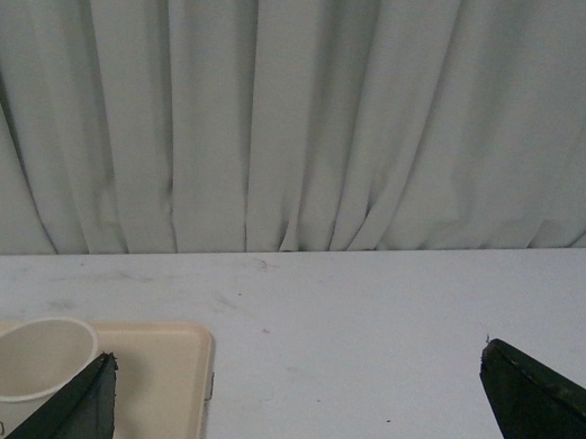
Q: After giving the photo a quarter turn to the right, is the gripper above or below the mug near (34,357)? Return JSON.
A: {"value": "below"}
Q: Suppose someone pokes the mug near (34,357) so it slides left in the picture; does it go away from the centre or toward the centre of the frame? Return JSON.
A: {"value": "away from the centre"}
